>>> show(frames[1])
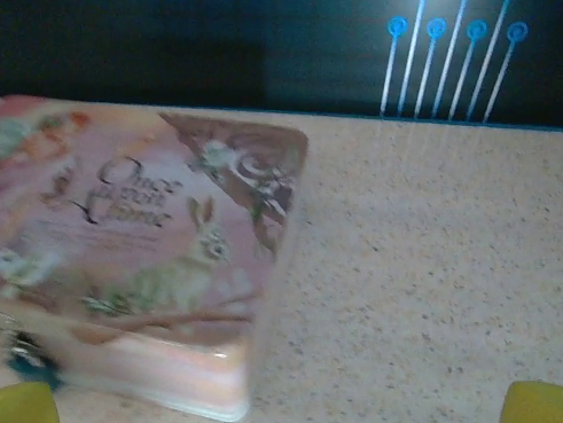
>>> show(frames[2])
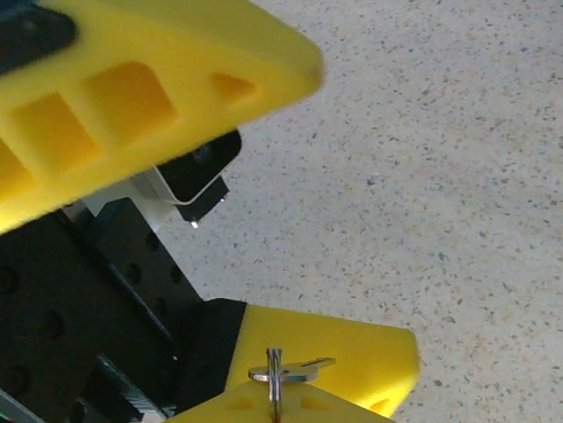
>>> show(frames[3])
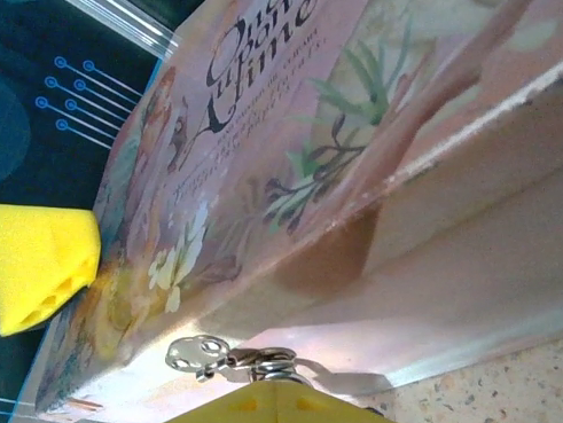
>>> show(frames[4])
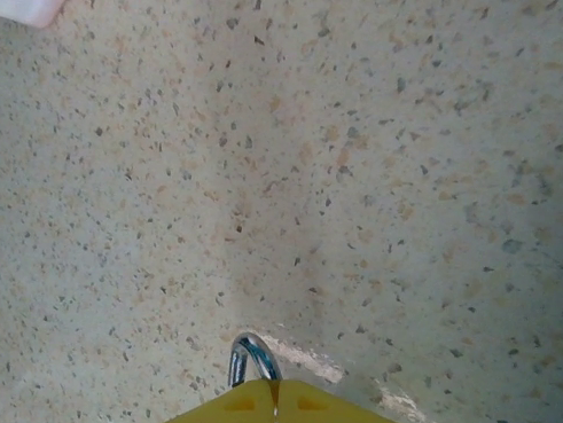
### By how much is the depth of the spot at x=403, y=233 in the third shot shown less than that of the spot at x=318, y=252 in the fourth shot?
45mm

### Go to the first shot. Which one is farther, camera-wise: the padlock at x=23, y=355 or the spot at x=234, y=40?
the spot at x=234, y=40

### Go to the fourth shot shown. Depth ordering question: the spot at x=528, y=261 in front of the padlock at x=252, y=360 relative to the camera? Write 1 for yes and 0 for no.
1

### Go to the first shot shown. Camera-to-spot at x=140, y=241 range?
239mm

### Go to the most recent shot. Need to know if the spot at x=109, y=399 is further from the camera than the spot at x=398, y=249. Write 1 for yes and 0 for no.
1

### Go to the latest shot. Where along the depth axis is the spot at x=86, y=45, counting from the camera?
175mm

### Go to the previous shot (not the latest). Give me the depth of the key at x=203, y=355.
115mm

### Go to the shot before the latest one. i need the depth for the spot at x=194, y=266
112mm

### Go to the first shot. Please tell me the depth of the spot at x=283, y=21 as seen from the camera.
452mm

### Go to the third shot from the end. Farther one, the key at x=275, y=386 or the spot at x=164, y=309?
the spot at x=164, y=309

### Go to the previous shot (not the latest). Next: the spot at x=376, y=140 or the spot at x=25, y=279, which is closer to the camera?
the spot at x=376, y=140

